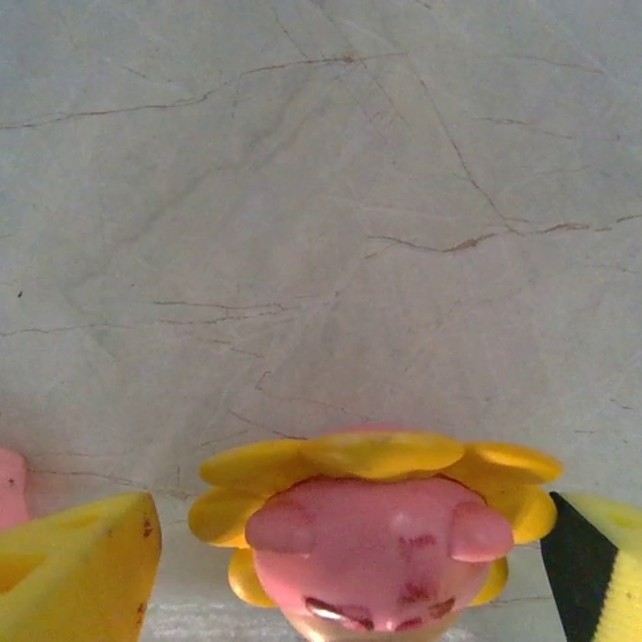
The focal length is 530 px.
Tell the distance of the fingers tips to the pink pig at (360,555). 2.1 centimeters.
